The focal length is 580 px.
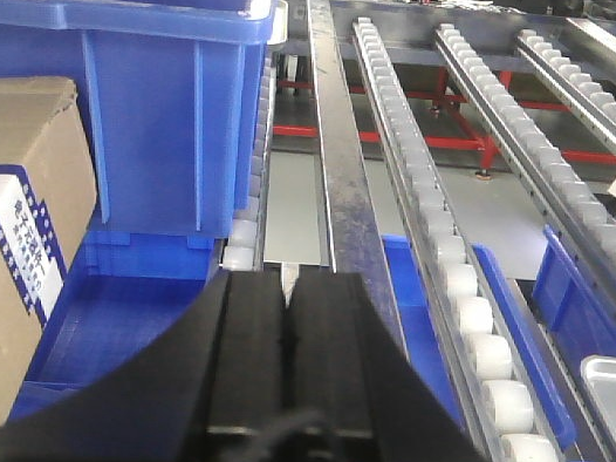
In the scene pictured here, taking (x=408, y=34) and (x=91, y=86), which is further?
(x=408, y=34)

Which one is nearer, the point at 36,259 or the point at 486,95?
the point at 36,259

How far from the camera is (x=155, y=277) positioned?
957 millimetres

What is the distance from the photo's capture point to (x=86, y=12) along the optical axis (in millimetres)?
285

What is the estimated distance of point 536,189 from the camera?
0.623 meters

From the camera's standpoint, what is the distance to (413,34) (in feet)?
3.503

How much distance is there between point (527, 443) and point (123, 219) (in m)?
0.284

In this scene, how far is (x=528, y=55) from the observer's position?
1.029 meters

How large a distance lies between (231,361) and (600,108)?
0.817 meters

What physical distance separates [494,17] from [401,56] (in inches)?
6.90

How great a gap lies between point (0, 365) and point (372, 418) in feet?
0.802

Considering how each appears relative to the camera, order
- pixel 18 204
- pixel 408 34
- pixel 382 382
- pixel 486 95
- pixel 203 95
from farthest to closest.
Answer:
1. pixel 408 34
2. pixel 486 95
3. pixel 203 95
4. pixel 18 204
5. pixel 382 382

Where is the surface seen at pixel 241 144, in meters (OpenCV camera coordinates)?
(-0.046, -0.060, 0.399)

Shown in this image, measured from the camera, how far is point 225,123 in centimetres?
35.5

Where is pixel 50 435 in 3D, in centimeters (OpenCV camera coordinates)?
(-2.7, 2.2, 6.2)

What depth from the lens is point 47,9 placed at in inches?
10.85

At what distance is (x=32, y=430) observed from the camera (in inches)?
2.45

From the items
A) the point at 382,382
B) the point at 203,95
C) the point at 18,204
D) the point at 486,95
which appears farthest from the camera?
the point at 486,95

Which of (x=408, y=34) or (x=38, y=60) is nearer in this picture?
(x=38, y=60)

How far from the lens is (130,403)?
71mm

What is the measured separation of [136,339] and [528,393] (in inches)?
27.30

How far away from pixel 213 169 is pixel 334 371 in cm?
30.2

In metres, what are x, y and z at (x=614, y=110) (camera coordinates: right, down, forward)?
(0.396, -0.157, 0.764)
